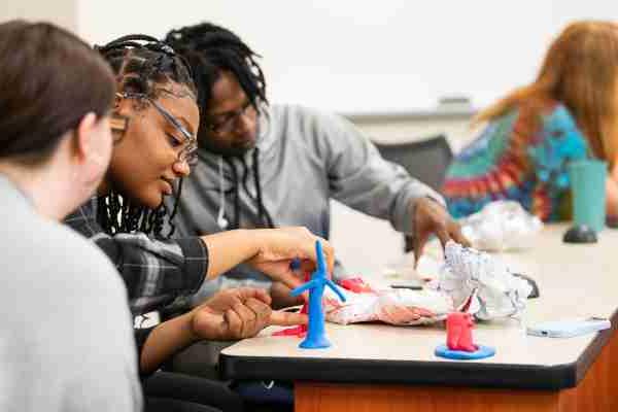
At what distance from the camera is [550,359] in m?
1.19

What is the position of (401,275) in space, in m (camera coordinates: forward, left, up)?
(2.00, -0.18, -0.14)

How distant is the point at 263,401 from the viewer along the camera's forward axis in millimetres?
1727

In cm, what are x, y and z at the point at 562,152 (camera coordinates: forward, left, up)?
(285, -73, 15)

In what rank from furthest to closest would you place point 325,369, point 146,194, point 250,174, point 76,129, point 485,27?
1. point 485,27
2. point 250,174
3. point 146,194
4. point 325,369
5. point 76,129

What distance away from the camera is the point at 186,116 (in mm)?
1476

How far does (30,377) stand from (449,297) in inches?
29.5

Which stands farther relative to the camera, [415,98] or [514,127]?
[415,98]

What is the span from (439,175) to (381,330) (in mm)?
1865

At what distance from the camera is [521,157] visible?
2.88 meters

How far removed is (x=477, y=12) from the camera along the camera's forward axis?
3850 mm

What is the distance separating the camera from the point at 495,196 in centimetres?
287

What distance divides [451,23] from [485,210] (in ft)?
5.12

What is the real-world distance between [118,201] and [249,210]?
762 mm

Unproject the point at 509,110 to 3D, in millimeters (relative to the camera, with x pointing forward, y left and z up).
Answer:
(2932, -590, 280)

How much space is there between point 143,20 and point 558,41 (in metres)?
1.64

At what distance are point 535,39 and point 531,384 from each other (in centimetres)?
287

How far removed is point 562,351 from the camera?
124cm

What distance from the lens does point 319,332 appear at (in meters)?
1.30

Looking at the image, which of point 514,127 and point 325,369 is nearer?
point 325,369

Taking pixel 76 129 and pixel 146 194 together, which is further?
pixel 146 194

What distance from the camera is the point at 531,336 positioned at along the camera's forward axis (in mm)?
1343

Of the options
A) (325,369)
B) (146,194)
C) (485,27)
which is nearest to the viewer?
(325,369)
